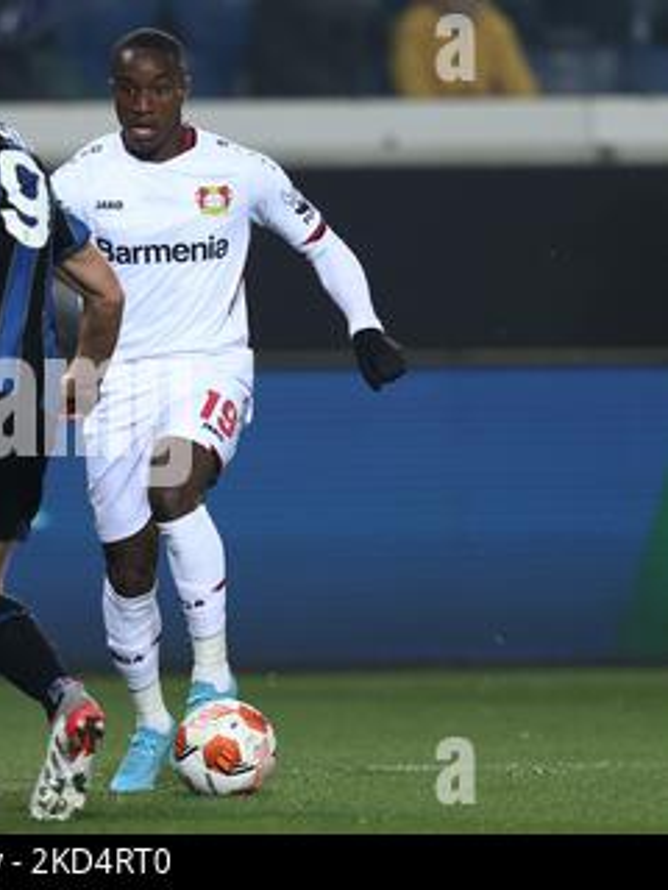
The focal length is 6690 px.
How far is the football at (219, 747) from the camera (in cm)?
1643.7
